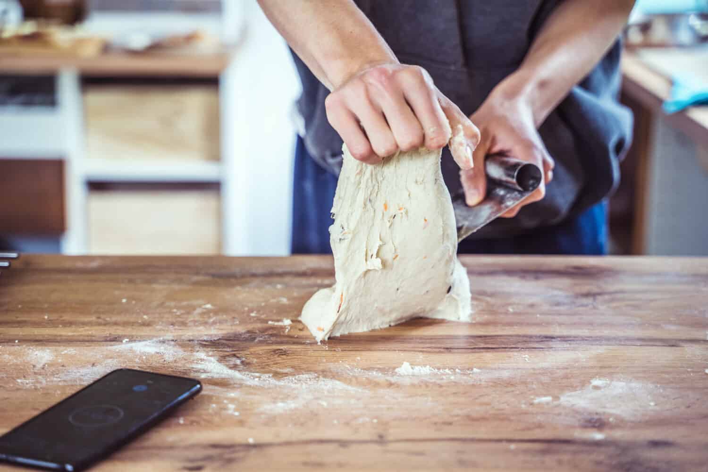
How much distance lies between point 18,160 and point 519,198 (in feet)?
5.75

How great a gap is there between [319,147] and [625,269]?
471 millimetres

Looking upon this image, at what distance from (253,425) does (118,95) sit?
1.76m

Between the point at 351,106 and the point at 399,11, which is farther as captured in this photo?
the point at 399,11

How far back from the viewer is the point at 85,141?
218 centimetres

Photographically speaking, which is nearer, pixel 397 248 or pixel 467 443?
pixel 467 443

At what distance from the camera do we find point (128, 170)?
219 centimetres

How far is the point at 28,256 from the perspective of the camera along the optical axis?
1.00 metres

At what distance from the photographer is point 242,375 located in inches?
26.5

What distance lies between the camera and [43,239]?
2.36m

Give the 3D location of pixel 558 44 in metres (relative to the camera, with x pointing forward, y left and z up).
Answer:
(1.05, -0.29, 0.27)

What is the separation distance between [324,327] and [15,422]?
30 centimetres

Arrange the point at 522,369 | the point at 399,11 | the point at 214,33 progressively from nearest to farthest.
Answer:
the point at 522,369
the point at 399,11
the point at 214,33

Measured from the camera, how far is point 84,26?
2441mm

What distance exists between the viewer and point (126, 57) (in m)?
2.08

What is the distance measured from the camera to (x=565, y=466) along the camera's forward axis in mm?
528

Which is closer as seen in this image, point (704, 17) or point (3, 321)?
point (3, 321)

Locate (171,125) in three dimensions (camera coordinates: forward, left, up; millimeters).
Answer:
(2193, 541, 328)

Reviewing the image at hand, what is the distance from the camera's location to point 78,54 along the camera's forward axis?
6.78ft

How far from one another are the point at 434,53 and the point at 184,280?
18.6 inches

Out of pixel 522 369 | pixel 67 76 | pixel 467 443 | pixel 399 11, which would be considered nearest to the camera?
pixel 467 443

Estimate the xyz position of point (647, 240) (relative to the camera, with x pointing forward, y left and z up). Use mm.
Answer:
(2426, -962, -13)

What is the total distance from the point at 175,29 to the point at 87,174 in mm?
628
